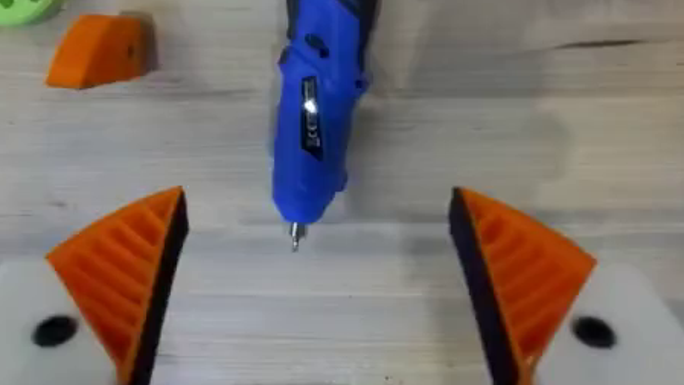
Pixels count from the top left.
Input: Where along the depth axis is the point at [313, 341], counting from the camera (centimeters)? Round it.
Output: 43
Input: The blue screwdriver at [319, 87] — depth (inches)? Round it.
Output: 13
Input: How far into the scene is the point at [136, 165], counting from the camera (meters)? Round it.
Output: 0.39
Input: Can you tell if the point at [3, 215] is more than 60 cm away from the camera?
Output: No.
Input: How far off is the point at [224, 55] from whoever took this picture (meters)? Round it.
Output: 0.37
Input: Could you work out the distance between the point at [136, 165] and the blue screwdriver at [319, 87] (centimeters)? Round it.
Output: 15
